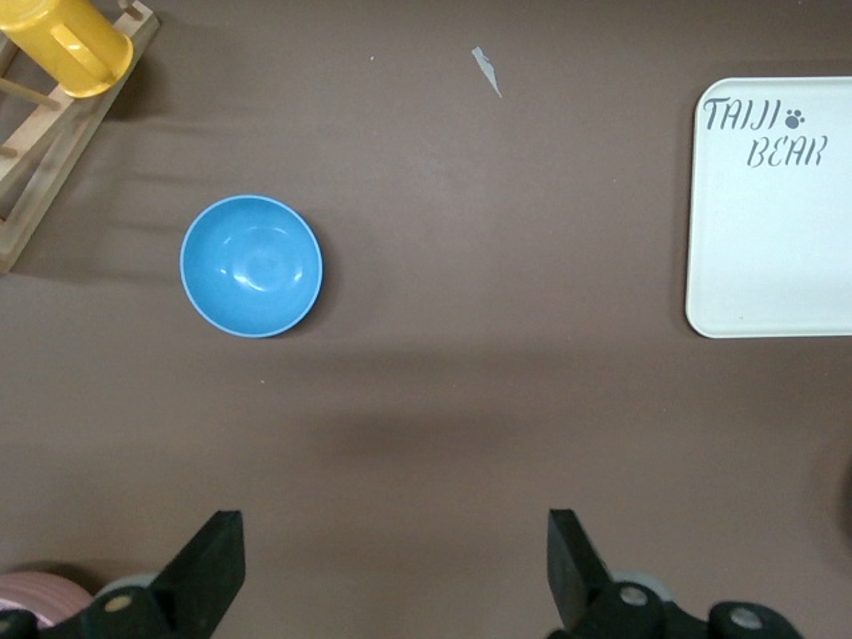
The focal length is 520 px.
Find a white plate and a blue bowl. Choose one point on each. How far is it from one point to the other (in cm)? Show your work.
White plate: at (770, 232), depth ~ 54.2 cm
Blue bowl: at (249, 253), depth ~ 51.9 cm
Gap across the image ~ 54.3 cm
Depth gap = 54.2 - 51.9 = 2.3 cm
Total distance = sqrt(gap across the image**2 + depth gap**2) = sqrt(54.3**2 + 2.3**2) = 54.3 cm
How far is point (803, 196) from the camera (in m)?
0.537
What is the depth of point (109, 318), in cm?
54.0
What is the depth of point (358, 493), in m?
0.571
